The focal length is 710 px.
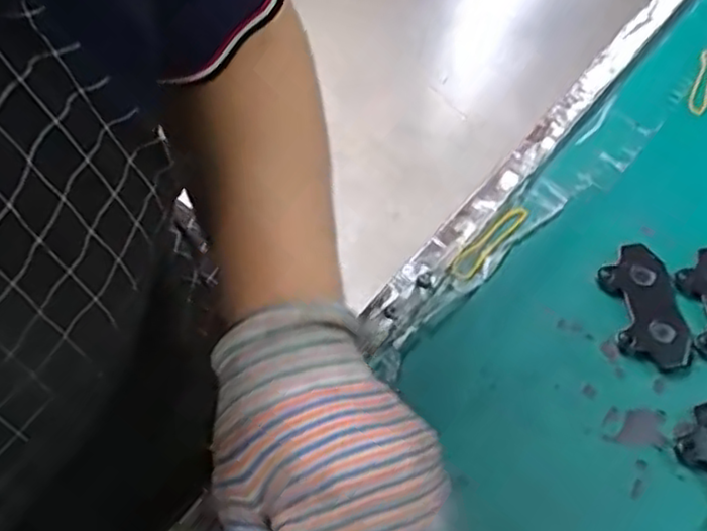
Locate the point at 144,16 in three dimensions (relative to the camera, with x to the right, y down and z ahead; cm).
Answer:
(-6.7, -8.0, 23.0)

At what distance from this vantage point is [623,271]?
1.309 ft

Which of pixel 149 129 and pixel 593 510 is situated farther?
pixel 593 510

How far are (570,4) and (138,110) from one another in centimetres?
155.7

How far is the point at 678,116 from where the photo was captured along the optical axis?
467mm

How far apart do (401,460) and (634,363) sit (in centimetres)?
18.8

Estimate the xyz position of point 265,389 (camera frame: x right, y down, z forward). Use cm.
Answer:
(-3.1, 4.4, 25.7)

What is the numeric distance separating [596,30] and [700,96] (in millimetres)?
1167

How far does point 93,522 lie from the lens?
0.33 metres

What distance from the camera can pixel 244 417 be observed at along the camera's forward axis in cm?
25.7

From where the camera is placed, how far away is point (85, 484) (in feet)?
1.08

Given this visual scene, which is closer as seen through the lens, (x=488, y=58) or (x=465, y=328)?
(x=465, y=328)

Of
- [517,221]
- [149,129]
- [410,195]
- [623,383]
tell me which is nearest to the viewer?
[149,129]

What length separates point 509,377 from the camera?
374 millimetres

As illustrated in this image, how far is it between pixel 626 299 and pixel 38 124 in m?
0.31

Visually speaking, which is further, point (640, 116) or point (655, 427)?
point (640, 116)

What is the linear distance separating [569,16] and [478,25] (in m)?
0.25

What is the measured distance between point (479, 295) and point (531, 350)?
0.04 m

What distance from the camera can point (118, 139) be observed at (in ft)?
0.77

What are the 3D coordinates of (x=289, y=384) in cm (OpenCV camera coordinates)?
(-2.3, 4.2, 25.5)

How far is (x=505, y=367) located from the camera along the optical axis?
37.6 cm

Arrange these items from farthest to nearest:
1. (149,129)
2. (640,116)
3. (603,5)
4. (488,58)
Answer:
(488,58) → (603,5) → (640,116) → (149,129)

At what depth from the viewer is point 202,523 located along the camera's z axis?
0.34m
